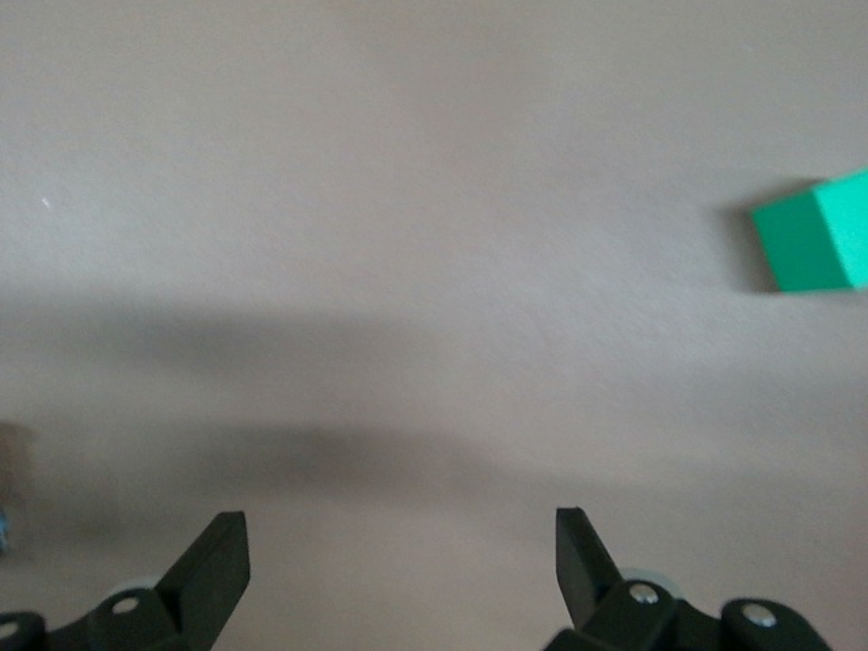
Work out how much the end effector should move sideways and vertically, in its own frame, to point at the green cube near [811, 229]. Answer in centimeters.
18.4 centimeters to the right, then 9.5 centimeters up
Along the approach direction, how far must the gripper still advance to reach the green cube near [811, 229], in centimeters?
8.5 centimeters
